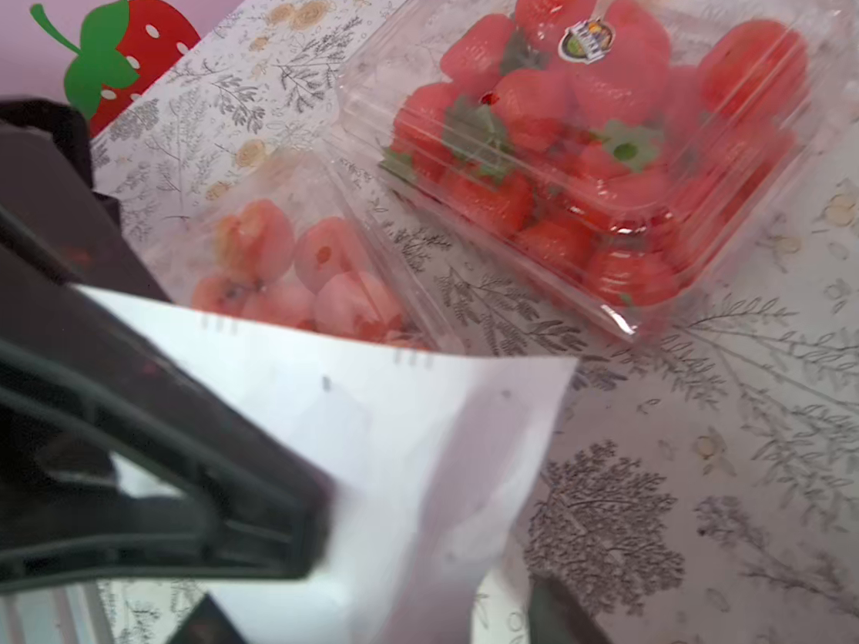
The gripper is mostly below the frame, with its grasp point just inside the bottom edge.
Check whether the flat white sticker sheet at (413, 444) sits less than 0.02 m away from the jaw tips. No
